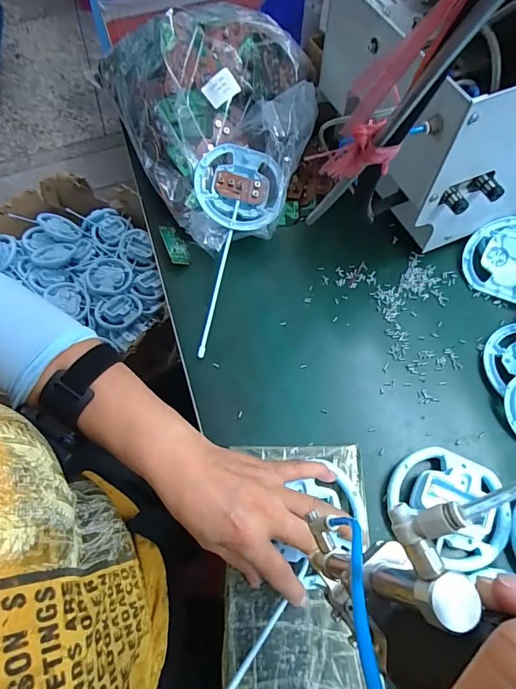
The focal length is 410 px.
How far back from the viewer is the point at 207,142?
1.649ft

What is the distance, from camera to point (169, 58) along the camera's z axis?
19.53 inches

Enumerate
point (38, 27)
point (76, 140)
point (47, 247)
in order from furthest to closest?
point (38, 27) → point (76, 140) → point (47, 247)

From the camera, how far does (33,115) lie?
173.2 centimetres

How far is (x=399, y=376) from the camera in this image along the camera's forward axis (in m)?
0.436

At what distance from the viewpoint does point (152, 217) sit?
1.737ft

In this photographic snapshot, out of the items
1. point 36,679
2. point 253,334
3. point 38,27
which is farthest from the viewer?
point 38,27

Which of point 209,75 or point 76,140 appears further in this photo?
point 76,140

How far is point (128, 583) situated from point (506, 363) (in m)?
0.415

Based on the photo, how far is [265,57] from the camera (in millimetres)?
516

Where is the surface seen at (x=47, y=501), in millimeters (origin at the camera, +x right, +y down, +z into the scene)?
(-117, 88, 220)

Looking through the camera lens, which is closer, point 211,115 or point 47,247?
point 211,115

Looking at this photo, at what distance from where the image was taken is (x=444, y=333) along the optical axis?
45.9 cm

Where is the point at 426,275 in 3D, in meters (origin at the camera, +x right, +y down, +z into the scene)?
(0.198, -0.078, 0.493)

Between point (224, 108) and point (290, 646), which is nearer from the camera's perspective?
point (290, 646)

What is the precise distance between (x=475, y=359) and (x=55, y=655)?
1.424 ft

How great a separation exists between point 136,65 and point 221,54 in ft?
0.356

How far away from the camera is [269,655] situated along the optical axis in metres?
0.303

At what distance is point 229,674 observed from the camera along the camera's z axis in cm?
29.5

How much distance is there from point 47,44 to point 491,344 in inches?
93.01

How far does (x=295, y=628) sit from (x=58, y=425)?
0.247m

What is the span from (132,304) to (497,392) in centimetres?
75.0

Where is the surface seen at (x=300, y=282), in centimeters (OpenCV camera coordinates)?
(5.0, -7.1, 49.6)
